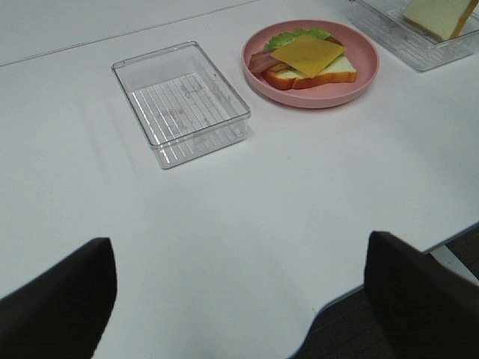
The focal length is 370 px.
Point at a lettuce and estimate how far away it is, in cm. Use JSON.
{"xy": [281, 39], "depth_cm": 60.8}
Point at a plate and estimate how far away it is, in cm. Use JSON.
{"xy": [361, 52], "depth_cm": 59.5}
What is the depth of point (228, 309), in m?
0.35
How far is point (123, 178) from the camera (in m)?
0.46
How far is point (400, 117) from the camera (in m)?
0.52
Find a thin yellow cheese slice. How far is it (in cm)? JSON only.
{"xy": [308, 54], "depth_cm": 56.7}
